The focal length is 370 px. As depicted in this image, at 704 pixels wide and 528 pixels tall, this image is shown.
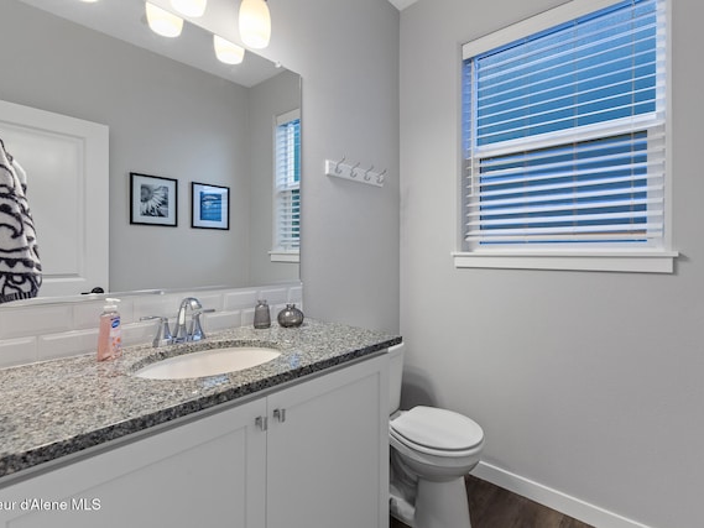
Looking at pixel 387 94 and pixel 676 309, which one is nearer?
pixel 676 309

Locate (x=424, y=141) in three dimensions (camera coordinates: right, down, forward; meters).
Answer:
(0.43, -0.71, 2.12)

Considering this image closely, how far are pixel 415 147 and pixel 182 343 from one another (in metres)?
1.62

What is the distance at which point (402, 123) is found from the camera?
7.33 ft

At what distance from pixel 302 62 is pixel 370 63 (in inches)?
19.8

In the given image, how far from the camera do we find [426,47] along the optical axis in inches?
83.3

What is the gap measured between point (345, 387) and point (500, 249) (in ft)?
3.90

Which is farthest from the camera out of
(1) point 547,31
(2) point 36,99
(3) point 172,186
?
(1) point 547,31

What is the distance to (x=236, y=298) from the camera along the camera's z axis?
1.52 meters

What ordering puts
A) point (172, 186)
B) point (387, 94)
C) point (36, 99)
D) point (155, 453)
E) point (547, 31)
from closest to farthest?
point (155, 453) → point (36, 99) → point (172, 186) → point (547, 31) → point (387, 94)

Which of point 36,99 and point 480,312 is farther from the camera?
point 480,312

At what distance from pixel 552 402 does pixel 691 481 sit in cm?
53

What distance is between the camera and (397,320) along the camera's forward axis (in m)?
2.28

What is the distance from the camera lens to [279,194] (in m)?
1.65

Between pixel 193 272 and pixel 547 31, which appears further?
pixel 547 31

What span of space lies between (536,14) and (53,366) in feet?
7.59

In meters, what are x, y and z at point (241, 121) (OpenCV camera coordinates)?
(-0.45, -0.59, 1.55)

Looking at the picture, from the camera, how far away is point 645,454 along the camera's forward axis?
147 cm

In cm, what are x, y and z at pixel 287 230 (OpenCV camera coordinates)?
(-28, -15, 167)

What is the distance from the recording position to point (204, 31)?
4.58 feet

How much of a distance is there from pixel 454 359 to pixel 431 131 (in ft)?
4.25

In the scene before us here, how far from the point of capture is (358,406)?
1209 millimetres

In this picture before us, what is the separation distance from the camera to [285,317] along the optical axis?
153 centimetres
